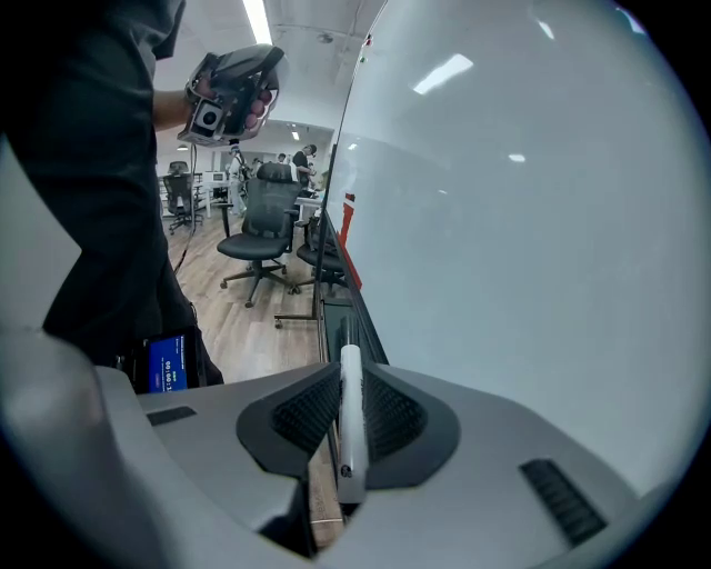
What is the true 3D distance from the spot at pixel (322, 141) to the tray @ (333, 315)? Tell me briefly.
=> My estimate is 417.8 cm.
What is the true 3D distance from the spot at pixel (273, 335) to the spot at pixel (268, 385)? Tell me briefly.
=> My estimate is 119.5 cm.
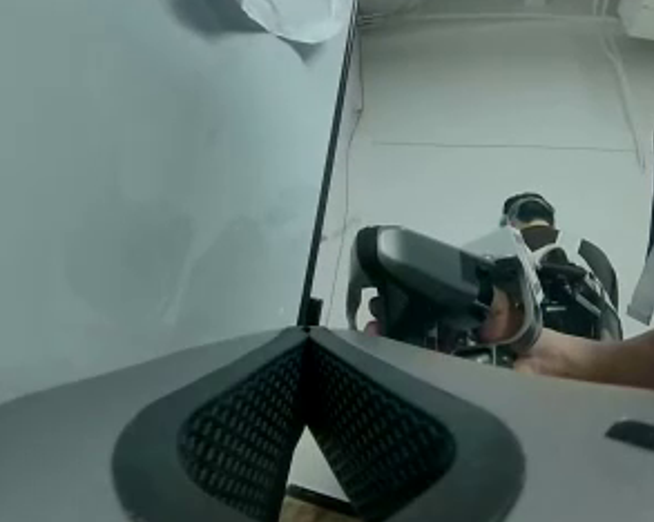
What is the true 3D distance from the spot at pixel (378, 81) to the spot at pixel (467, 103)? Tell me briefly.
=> My estimate is 60.2 cm.
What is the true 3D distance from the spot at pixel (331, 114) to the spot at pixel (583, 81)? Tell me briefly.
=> My estimate is 215.5 cm.
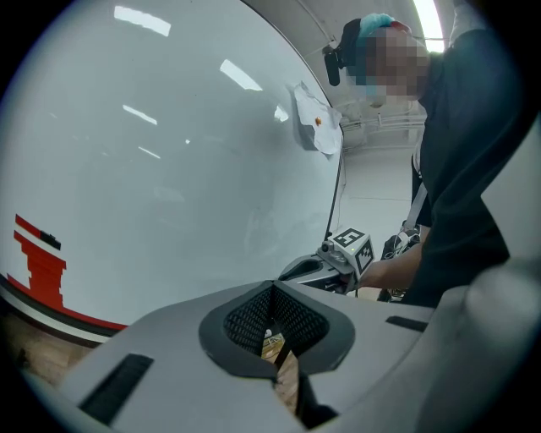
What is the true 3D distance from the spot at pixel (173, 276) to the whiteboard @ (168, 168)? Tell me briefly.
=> My estimate is 15.0 cm.
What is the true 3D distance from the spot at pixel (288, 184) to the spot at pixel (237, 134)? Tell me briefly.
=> My estimate is 15.8 cm.
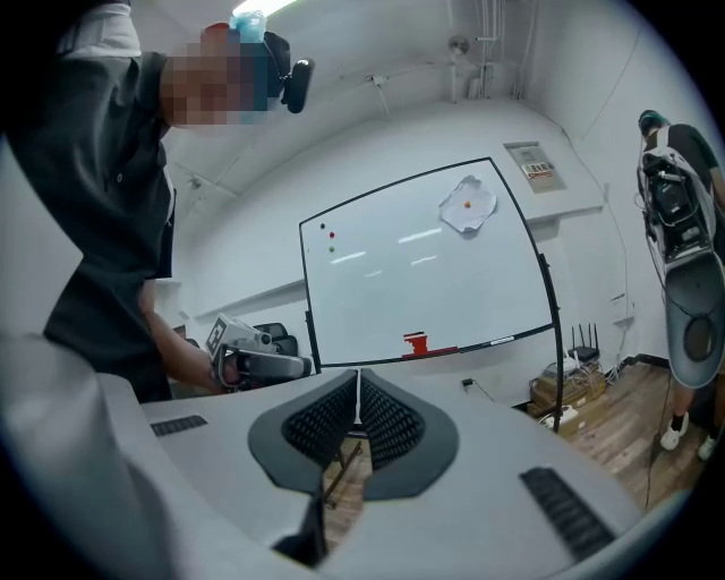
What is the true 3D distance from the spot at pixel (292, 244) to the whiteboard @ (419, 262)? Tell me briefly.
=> My estimate is 127.4 cm.
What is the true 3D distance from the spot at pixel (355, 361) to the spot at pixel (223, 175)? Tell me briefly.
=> My estimate is 250.4 cm.
